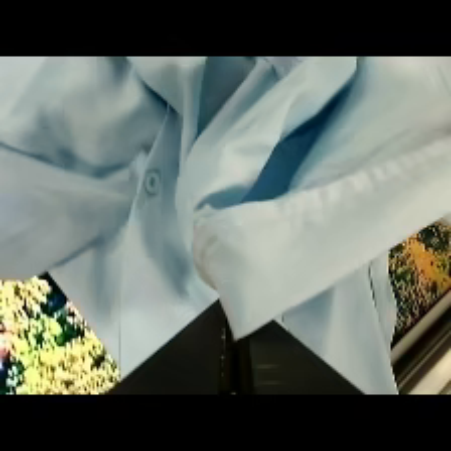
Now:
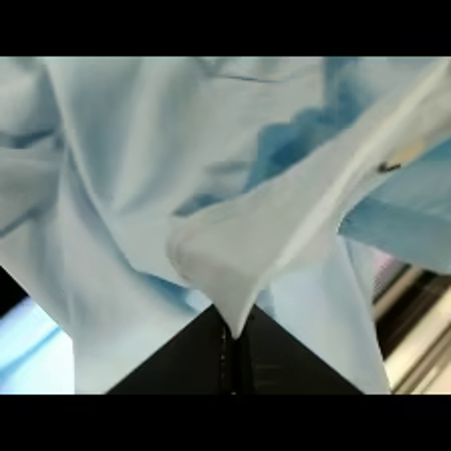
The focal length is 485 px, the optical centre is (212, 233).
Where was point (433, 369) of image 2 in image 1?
out of view
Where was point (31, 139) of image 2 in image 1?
[106, 172]
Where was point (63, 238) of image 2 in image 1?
[122, 267]
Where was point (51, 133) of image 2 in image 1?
[124, 168]
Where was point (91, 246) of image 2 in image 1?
[147, 277]
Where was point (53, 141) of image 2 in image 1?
[125, 175]
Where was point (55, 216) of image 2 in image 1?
[117, 245]
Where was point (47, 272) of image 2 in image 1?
[103, 299]
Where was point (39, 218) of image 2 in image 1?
[102, 246]
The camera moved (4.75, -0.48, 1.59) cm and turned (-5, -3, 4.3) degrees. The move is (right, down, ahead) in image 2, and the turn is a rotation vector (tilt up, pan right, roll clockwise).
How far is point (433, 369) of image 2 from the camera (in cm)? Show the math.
Same point in image 1: out of view, so can't triangulate
Depth ≈ 44.1 cm
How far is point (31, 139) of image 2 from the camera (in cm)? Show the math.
Same point in image 1: (106, 172)
Lens distortion: small
Corrected for the turn = (106, 172) rotated by (5, 3, -4.3) degrees = (125, 137)
Disparity in x = 125 − 31 = 94 px
Pixels from centre = 125 − 212 = -87 px
Depth = (focal length × move right − pixels from centre × move ahead) ÷ disparity = (485 × 4.75 − (-87) × 1.59) ÷ 94 = (2303.75 − (-138.33)) ÷ 94 = 2442.08 ÷ 94 = 26.0 cm
